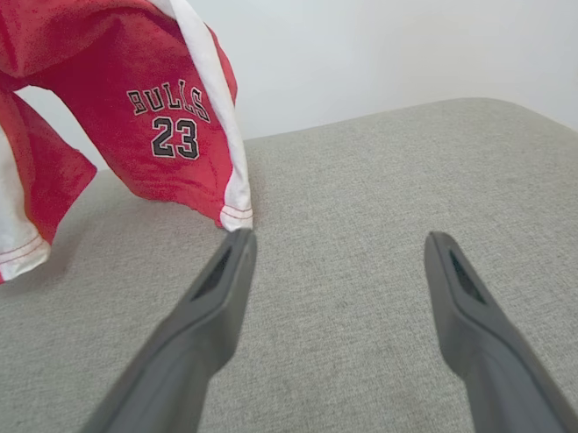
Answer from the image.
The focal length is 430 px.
The distance between the camera and pixel (x=407, y=31) comes out to 60 cm.
Seen from the camera, pixel (x=129, y=203) lies at a depth of 37 cm.
Pixel (x=101, y=206) sits 37 cm from the camera.
Looking through the camera, pixel (x=36, y=142) is about 28 cm away.
The z-distance from the camera to pixel (x=558, y=321) is 20 cm.
Along the camera's viewing axis, pixel (x=96, y=360) is 24 cm out.
The real-world distance between pixel (x=129, y=203) and pixel (x=331, y=36) is approximately 38 cm.
Pixel (x=331, y=36) lies at roughly 59 cm from the camera.
